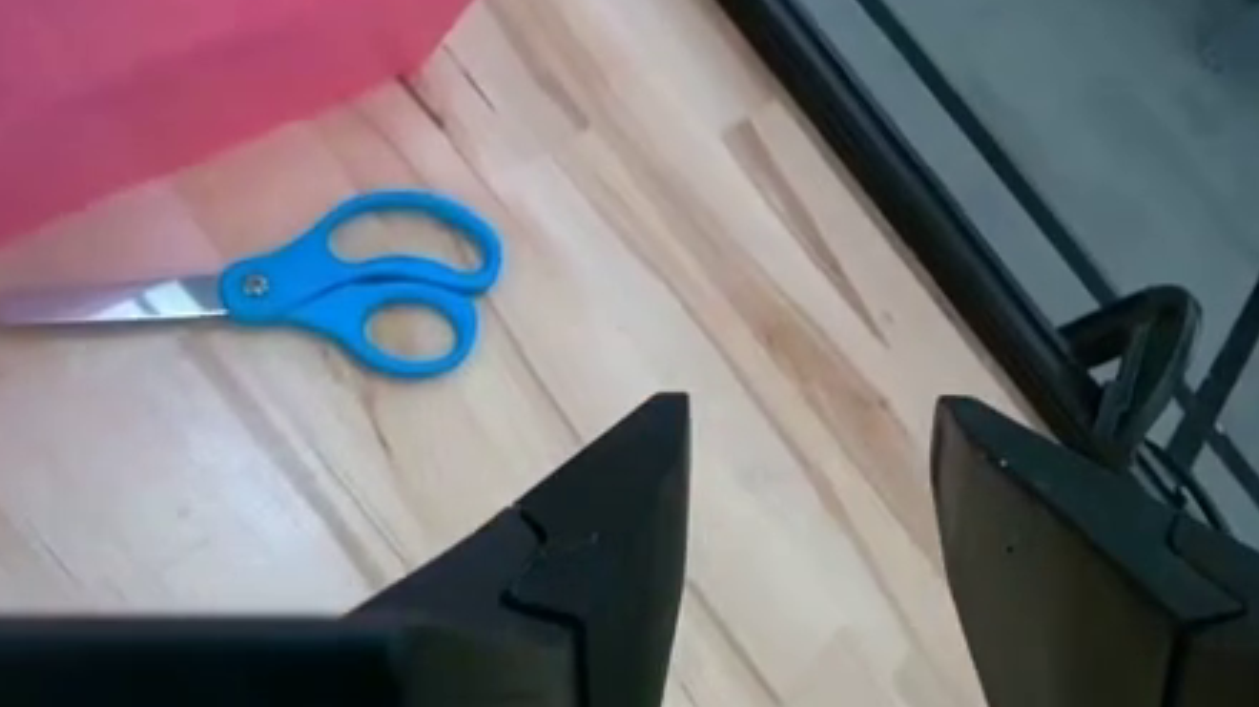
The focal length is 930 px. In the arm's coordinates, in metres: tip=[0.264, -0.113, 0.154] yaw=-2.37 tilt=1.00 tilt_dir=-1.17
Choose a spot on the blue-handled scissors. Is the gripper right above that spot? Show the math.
Blue-handled scissors: pixel (316, 293)
Going straight down, the gripper lands at: (440, 643)
Gap right in the image ≈ -0.051 m
Gap up in the image ≈ 0.084 m
Image right, in the arm's axes = (cos(yaw), sin(yaw)) = (cos(-2.37), sin(-2.37)) = (-0.717, -0.697)
Image up, in the arm's axes = (-sin(yaw), cos(yaw)) = (0.697, -0.717)
Move = gap right × image right + gap up × image up = -0.051 × (-0.717, -0.697) + 0.084 × (0.697, -0.717) = (0.095, -0.025) m
Target = tip + move = (0.264, -0.113) + (0.095, -0.025) = (0.359, -0.138) m
Distance to move = √(0.095² + (-0.025)²) = 0.098 m
Lined up (within 0.02 m)? 0.098 ≥ 0.02, so no
